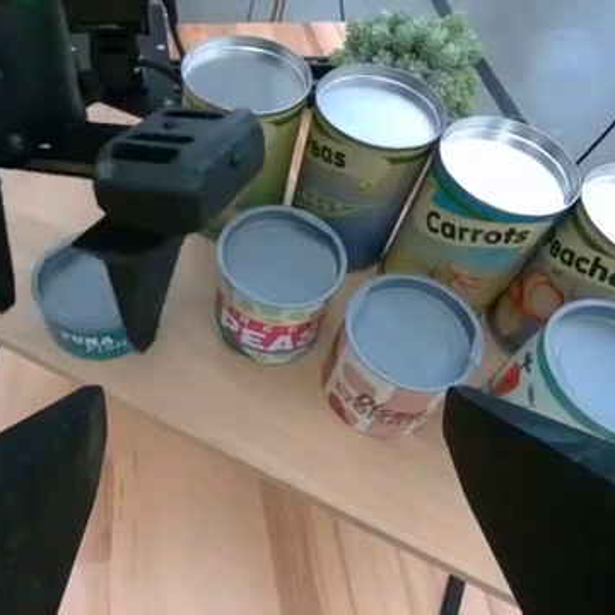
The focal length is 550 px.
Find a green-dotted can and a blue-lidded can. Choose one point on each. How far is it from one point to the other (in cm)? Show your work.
Green-dotted can: at (245, 74), depth ≈ 28.2 cm
Blue-lidded can: at (70, 282), depth ≈ 28.2 cm
Difference in the image plane ≈ 13.9 cm
Depth difference = 28.2 - 28.2 = 0.0 cm
Straight-line distance = √(difference in the image plane² + depth difference²) = √(13.9² + 0.0²) = 13.9 cm
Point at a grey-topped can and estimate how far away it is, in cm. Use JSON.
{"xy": [602, 373], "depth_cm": 22.5}
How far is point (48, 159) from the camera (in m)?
0.195
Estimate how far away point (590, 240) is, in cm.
24.7
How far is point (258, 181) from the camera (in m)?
0.308
